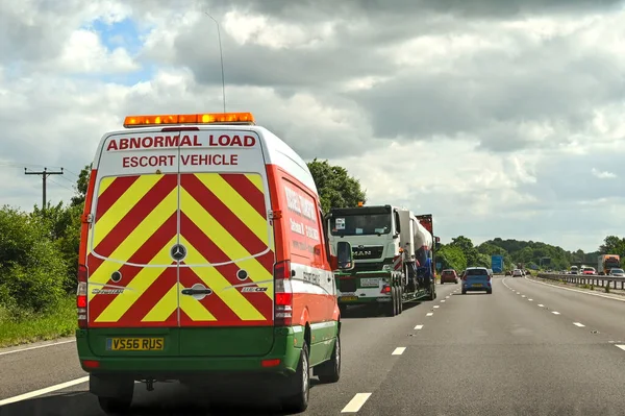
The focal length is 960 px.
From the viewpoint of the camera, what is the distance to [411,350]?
1514cm

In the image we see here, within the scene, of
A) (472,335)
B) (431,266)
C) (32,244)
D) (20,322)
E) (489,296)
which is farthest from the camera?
(489,296)

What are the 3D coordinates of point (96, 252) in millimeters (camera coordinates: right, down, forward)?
(-1851, 384, 8242)

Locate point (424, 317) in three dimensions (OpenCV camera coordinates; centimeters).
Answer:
(302, 295, 2592)

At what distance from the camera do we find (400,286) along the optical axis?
28812mm

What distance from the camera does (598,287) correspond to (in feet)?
198

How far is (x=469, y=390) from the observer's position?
1009 centimetres

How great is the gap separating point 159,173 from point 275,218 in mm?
1104

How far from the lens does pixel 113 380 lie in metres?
8.40

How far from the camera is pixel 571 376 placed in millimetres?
11203

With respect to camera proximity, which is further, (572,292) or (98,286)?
(572,292)

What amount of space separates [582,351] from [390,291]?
12.5 meters

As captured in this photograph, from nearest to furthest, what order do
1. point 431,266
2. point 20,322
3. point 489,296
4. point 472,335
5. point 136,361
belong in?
point 136,361 → point 472,335 → point 20,322 → point 431,266 → point 489,296

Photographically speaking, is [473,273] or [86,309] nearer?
[86,309]

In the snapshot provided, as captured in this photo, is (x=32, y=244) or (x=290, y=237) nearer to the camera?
(x=290, y=237)

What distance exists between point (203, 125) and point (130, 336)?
1949 millimetres

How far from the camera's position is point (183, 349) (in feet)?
26.4

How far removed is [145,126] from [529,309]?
78.3 feet

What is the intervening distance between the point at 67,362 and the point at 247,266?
624cm

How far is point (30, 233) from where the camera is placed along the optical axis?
32.0 m

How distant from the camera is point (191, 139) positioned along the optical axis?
8.43 metres

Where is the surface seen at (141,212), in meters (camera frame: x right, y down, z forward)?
(-1.46, 0.04, 8.23)

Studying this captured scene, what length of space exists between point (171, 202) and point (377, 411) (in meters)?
2.61
